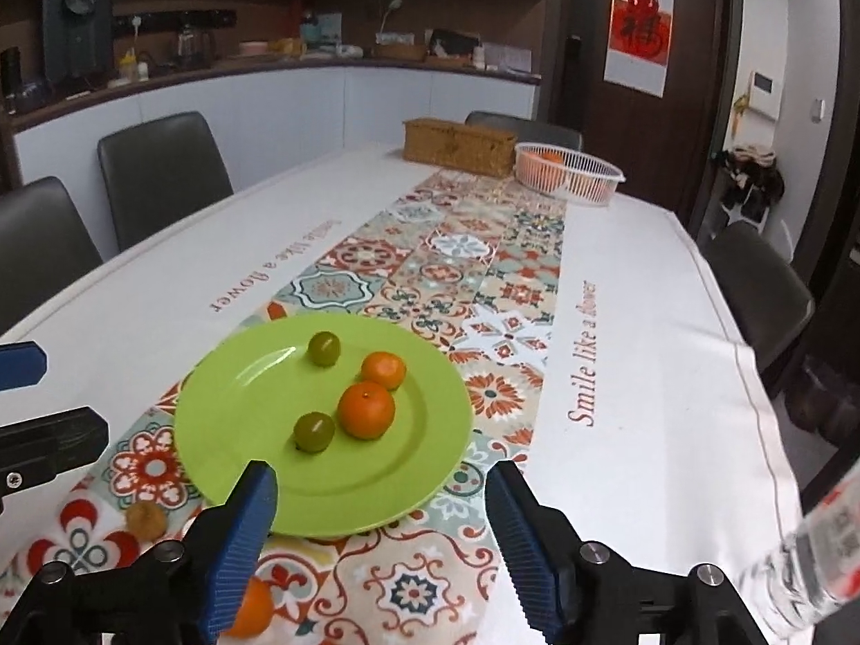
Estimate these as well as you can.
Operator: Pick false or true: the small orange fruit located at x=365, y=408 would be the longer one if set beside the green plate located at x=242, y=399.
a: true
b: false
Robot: b
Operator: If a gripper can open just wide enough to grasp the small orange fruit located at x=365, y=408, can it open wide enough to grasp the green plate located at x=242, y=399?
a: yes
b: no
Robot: b
